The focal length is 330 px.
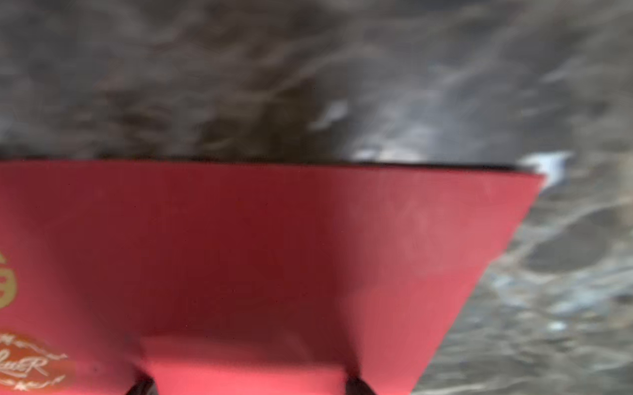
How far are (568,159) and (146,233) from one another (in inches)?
2.90

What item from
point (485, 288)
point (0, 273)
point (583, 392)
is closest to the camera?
point (0, 273)

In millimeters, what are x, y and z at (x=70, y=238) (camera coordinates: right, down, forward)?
(-46, 7, 54)

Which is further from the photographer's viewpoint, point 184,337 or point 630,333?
point 630,333

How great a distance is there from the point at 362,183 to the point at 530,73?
0.03 meters

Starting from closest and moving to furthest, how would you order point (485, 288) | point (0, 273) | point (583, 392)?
point (0, 273), point (485, 288), point (583, 392)

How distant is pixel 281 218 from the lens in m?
0.06

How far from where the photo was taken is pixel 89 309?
64 millimetres

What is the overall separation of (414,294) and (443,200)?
2.3 centimetres

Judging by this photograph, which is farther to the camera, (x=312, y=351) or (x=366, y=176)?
(x=312, y=351)

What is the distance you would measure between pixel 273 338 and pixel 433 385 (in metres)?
0.05

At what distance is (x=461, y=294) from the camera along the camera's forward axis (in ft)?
0.27

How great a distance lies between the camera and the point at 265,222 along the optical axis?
0.200ft

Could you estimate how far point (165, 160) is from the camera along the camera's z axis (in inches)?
2.01

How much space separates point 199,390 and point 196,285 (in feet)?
0.13

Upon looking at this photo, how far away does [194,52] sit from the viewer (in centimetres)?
4.4

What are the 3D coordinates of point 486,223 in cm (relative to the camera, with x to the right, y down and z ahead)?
(3.0, 0.5, 7.1)

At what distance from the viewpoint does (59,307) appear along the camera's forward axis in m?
0.06

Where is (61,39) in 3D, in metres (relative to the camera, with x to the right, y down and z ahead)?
(-0.034, -0.020, 0.039)

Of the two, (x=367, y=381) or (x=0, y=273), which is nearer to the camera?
(x=0, y=273)

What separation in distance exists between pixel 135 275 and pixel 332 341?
0.05 m

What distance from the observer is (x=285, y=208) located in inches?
2.37

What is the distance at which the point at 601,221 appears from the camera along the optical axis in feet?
0.25
